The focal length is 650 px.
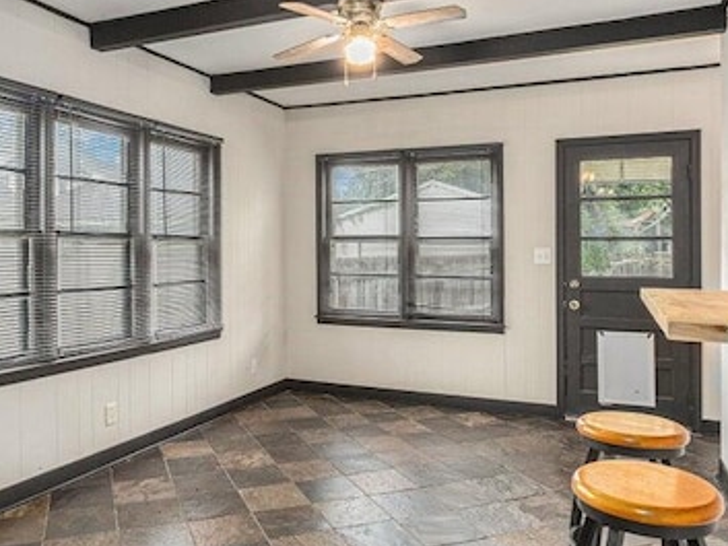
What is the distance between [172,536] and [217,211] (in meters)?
2.66

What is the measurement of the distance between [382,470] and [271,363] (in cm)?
213

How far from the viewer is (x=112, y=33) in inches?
146

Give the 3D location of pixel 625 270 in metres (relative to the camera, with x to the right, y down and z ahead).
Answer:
(1.97, -0.02, 5.03)

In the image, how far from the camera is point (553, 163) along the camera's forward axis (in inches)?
204

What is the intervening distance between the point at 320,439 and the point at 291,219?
2254mm

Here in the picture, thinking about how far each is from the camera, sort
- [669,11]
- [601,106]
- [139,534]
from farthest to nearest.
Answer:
[601,106], [669,11], [139,534]

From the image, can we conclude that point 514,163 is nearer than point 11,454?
No

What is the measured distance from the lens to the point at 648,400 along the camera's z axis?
197 inches

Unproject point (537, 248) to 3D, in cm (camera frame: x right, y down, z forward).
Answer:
(138, -21, 526)

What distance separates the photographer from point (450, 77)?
4966 mm

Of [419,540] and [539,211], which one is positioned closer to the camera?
[419,540]

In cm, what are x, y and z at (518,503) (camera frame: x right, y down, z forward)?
(81, 121, 354)

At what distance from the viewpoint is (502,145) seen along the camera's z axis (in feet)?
17.4

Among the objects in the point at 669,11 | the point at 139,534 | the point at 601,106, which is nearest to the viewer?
the point at 139,534

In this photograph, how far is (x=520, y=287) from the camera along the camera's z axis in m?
5.32

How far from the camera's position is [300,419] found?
5.14m

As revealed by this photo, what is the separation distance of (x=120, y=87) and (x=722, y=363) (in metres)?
4.04

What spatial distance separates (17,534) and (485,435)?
9.97 feet

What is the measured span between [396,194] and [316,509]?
304cm

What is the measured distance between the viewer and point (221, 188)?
5.11 meters

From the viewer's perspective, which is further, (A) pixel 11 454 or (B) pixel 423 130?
(B) pixel 423 130

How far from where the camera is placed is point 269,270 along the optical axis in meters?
5.86
